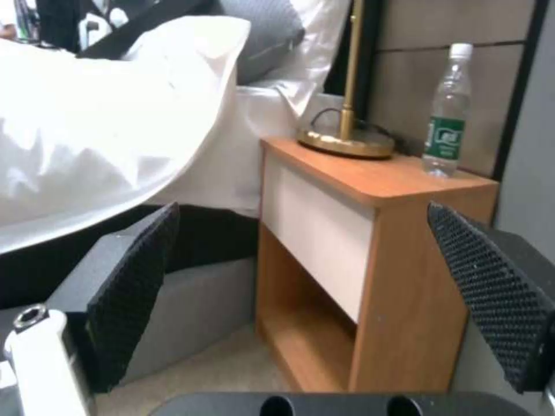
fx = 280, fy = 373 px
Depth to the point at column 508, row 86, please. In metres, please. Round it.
Approximately 0.54 m.
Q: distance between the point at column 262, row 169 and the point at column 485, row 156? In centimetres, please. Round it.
My estimate is 50 cm.
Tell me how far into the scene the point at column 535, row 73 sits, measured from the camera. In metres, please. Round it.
0.51 m.
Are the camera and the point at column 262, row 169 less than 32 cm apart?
No.
